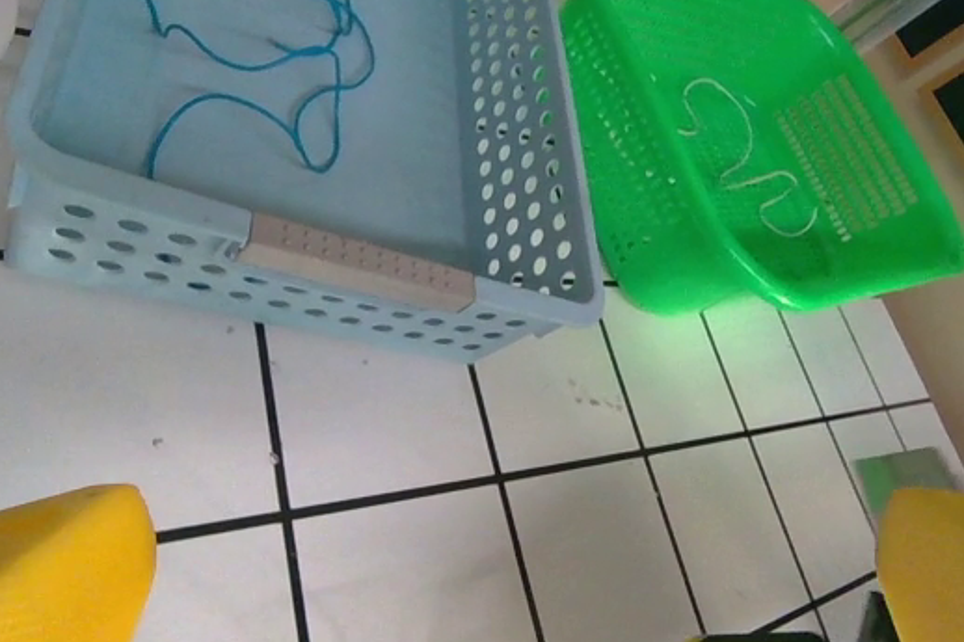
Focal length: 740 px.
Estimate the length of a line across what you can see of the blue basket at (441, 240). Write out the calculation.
Physical span ≈ 21.3 cm
Edge pixels: (39, 15), (574, 120)
Apparent span = √((574 − 39)² + (120 − 15)²) = 545 px
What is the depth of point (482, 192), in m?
0.381
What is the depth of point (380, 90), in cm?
39.1
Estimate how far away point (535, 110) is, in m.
0.364
